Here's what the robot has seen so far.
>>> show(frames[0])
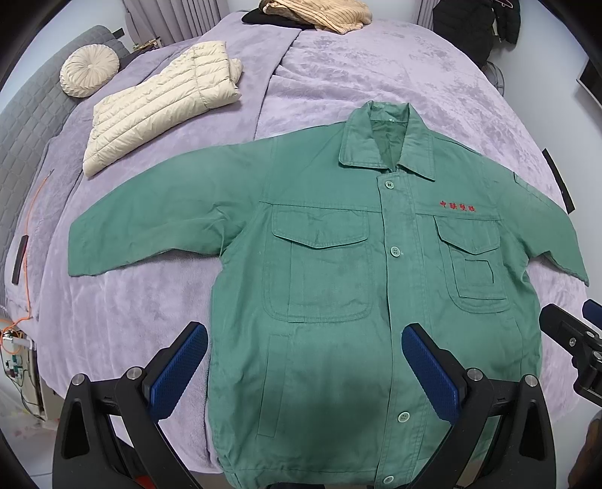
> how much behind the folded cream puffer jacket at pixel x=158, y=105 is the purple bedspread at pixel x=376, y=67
5.5 in, approximately.
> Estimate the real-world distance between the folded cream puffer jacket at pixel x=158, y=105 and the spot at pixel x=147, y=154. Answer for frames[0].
Roughly 4.3 in.
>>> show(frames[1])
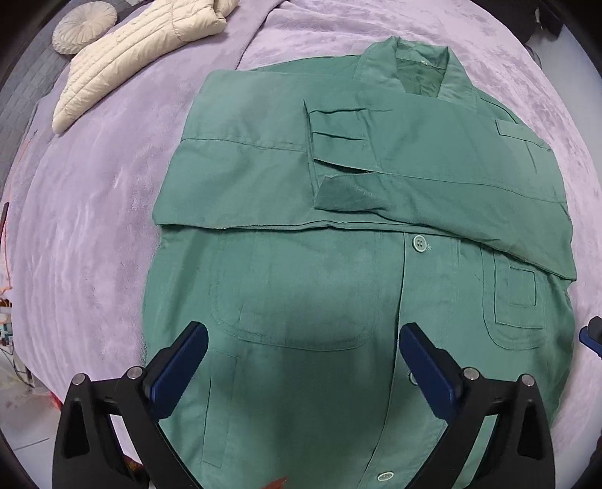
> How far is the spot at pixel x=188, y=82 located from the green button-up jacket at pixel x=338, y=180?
About 8.5 in.
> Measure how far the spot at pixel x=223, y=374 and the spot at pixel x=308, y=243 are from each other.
About 4.2 in.
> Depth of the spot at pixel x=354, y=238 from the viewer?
The camera is 6.1 in from the spot at pixel x=354, y=238.
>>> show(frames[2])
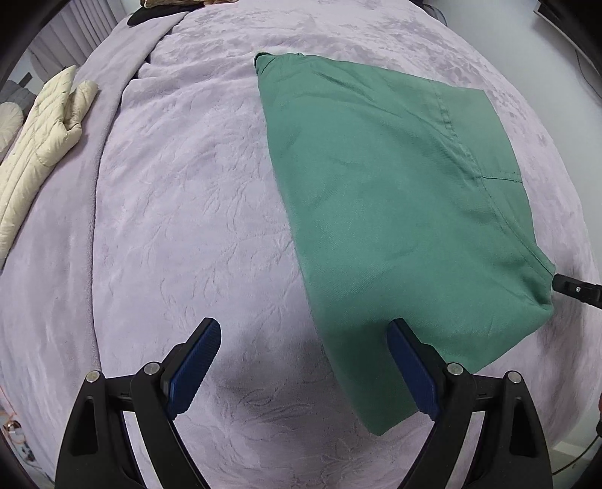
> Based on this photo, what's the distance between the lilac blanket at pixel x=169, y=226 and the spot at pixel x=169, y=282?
Approximately 2.0 in.
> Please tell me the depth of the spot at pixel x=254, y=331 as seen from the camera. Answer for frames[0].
The spot at pixel x=254, y=331 sits about 10.5 in away.
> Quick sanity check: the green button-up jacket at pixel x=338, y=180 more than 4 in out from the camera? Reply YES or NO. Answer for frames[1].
YES
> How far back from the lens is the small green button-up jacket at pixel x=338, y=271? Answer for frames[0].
Approximately 11.6 in.
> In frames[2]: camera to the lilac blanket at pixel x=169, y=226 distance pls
About 7.3 in.
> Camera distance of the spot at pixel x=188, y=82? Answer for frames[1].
I'd say 7.4 in.
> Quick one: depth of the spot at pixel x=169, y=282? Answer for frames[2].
Roughly 6.9 in.
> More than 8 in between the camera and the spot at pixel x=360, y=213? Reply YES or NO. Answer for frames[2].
NO
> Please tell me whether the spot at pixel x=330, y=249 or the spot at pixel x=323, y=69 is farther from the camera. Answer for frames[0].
the spot at pixel x=323, y=69
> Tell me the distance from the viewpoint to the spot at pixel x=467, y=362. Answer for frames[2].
Around 4.7 in.
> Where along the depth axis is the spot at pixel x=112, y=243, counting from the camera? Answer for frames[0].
12.5 in.
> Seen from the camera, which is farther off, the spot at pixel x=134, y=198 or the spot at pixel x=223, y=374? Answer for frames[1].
Probably the spot at pixel x=134, y=198.
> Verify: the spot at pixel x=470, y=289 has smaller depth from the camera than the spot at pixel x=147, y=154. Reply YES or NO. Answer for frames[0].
YES
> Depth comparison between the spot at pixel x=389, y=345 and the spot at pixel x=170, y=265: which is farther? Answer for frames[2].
The spot at pixel x=170, y=265 is further away.
